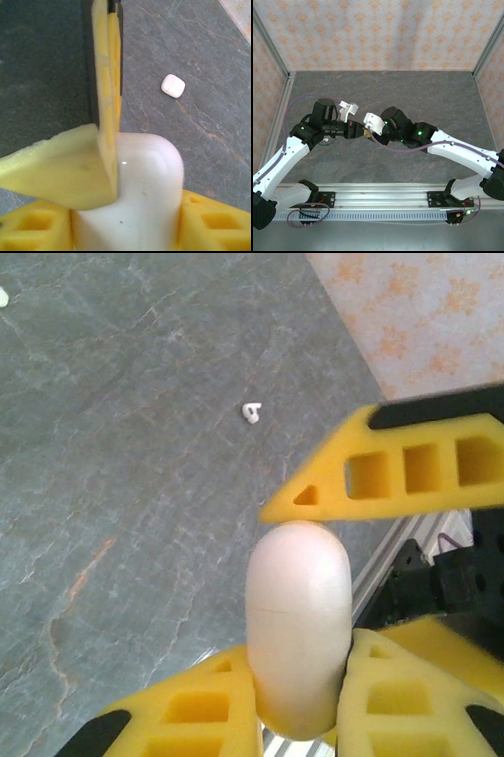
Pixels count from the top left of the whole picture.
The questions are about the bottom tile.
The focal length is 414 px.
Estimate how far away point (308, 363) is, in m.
0.567
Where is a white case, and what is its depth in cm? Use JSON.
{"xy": [299, 589], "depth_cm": 7.4}
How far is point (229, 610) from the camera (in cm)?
36.5
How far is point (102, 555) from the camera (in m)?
0.304
